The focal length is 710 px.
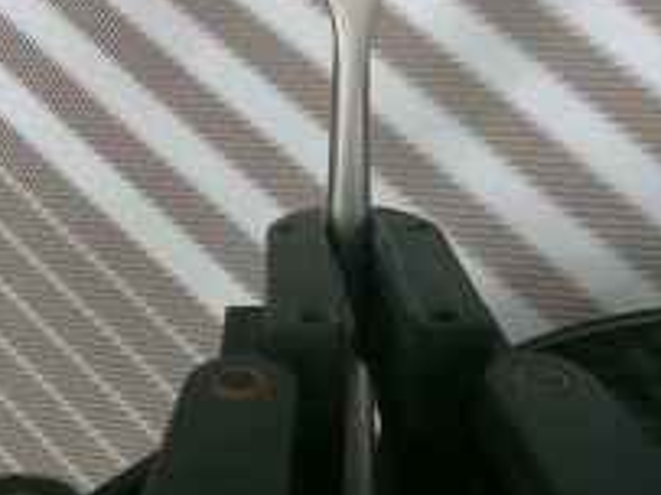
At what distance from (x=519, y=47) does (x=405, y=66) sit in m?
0.03

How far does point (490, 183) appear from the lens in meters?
0.18

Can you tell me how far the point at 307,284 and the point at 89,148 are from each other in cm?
14.2

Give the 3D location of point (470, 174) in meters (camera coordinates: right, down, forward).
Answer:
(0.035, -0.019, 0.182)

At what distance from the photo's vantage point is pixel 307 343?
0.232ft

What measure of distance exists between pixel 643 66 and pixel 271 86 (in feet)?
0.30

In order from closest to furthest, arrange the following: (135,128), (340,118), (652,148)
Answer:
(340,118), (652,148), (135,128)

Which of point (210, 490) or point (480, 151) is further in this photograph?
point (480, 151)

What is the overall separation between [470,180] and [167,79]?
8.8 cm

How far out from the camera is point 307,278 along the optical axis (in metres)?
0.08

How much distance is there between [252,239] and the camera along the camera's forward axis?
19.3cm

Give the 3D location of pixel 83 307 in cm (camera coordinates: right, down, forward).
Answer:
(-7.2, 1.7, 20.3)

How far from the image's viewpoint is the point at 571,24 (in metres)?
0.17

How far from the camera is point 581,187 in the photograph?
0.581ft

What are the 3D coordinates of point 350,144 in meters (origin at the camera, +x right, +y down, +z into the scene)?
(0.003, -0.014, 0.095)

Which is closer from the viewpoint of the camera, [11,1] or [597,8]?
[597,8]

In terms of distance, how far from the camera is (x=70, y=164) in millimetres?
202

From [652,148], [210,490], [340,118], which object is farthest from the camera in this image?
[652,148]

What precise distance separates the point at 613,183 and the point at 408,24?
65 millimetres

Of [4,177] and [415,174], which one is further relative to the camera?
[4,177]

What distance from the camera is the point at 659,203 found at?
0.571 feet

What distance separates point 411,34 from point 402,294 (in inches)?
4.75

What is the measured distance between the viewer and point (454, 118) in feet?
0.60
